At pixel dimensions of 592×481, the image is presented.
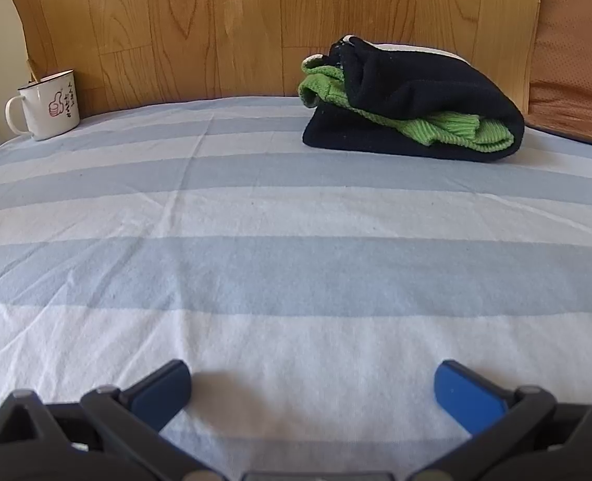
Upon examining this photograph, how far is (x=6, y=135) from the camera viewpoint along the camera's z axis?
20.80 inches

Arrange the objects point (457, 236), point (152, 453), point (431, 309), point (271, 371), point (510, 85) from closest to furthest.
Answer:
point (152, 453) < point (271, 371) < point (431, 309) < point (457, 236) < point (510, 85)

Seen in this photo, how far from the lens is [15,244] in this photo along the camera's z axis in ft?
0.786

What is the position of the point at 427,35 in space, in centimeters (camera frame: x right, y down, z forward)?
(17.6, -28.8, 46.4)

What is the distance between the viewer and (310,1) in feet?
1.474

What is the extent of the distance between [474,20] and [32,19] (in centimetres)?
65.1

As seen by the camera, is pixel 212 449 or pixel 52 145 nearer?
pixel 212 449

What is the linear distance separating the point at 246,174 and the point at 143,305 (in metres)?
0.146

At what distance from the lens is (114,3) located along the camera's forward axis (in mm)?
430

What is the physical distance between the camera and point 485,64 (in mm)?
477

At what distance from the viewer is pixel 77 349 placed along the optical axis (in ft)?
0.533

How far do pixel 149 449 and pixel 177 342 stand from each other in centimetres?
10.3

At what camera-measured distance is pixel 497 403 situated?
0.091m

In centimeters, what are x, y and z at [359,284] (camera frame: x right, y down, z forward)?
(3.2, 2.2, 19.3)

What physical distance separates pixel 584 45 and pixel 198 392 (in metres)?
0.672

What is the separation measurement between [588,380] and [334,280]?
5.45 inches

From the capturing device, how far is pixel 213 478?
0.059 m

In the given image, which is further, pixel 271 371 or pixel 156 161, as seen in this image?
pixel 156 161

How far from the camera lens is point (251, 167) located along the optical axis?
0.310m

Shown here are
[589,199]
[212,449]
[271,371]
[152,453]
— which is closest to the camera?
[152,453]

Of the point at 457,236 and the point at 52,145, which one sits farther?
the point at 52,145

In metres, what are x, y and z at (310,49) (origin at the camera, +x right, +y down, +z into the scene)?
(0.017, -0.264, 0.490)

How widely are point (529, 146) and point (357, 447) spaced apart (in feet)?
1.232
